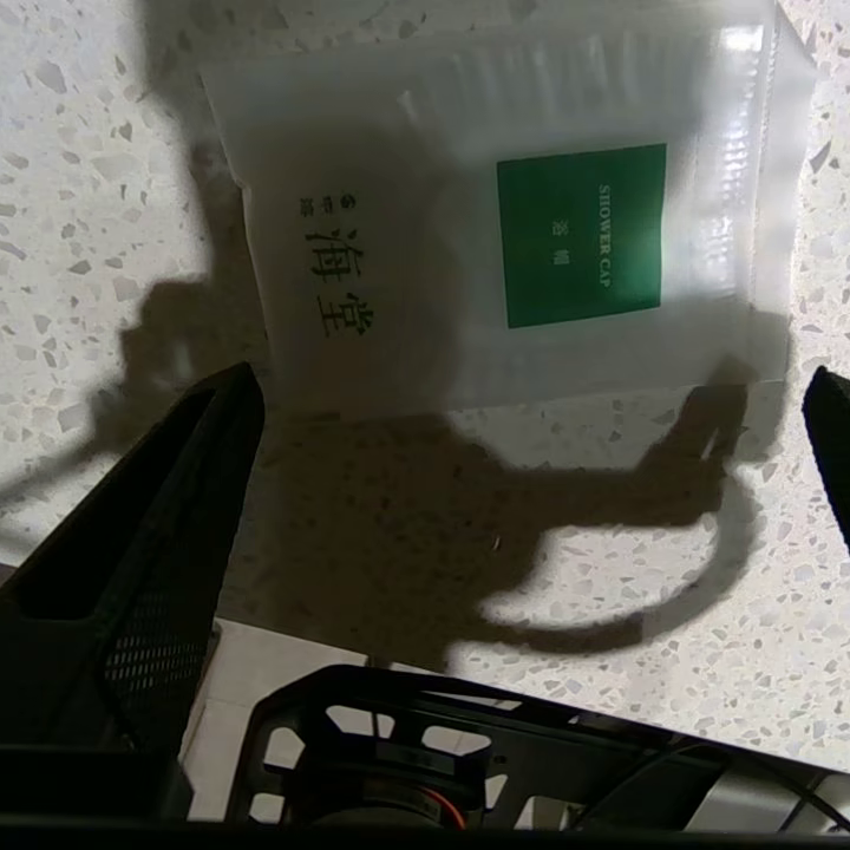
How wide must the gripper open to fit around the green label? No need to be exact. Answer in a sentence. The green label measures 29 mm across.
